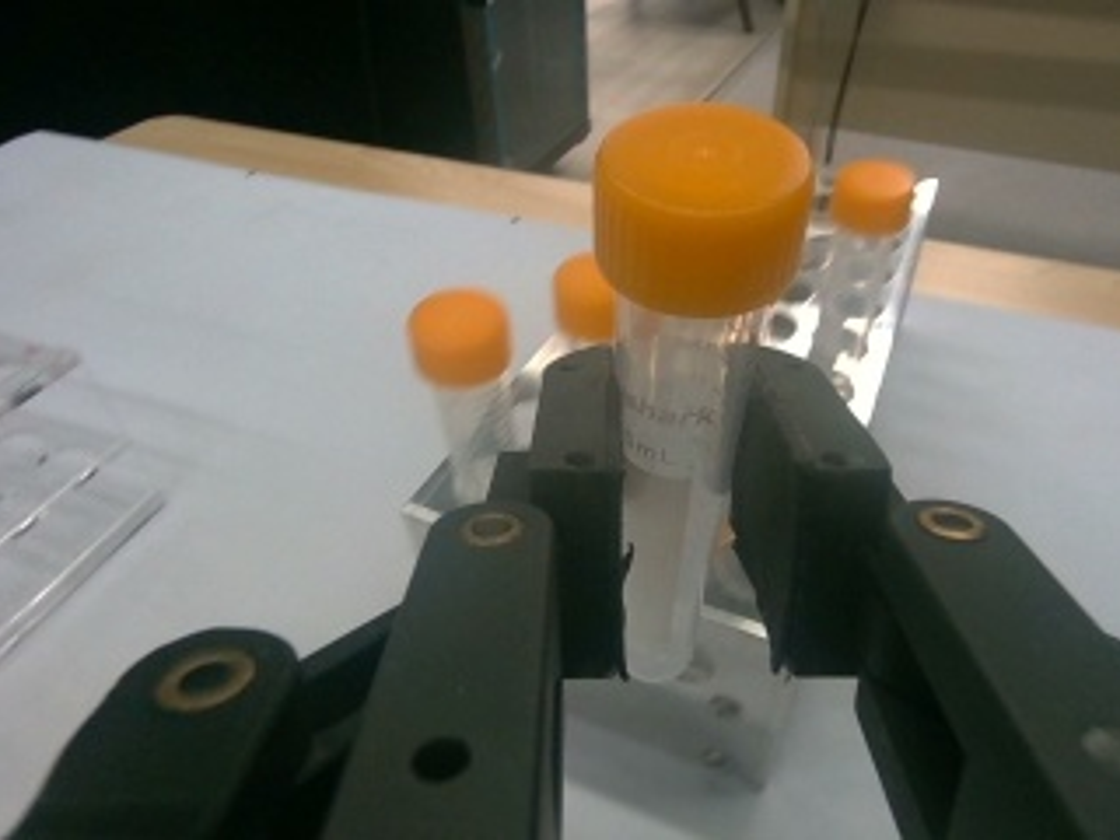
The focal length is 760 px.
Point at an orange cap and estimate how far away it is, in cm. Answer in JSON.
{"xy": [701, 183], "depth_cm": 6.0}
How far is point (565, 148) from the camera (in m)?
2.038
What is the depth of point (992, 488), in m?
0.295
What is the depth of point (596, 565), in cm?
7.9
